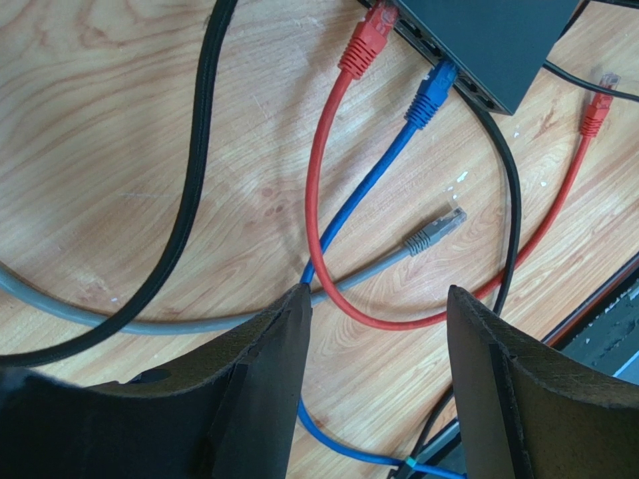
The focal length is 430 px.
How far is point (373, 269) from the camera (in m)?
0.27
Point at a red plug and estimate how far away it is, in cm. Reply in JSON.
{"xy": [598, 108], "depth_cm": 29.8}
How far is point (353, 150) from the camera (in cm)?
23.3
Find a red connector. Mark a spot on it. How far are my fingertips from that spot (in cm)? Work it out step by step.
Where the fingertips would meet: pixel (378, 299), depth ~ 14.9 cm
Red connector: pixel (367, 42), depth ~ 18.8 cm
Forward = object depth - fingertip depth = 18.8 - 14.9 = 3.9 cm
Right of the fingertips ~ -0.5 cm
Down from the fingertips ~ -10.7 cm
Total distance = sqrt(forward**2 + right**2 + down**2) = sqrt(3.9**2 + (-0.5)**2 + (-10.7)**2) = 11.4 cm
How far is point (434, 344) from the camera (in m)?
0.33
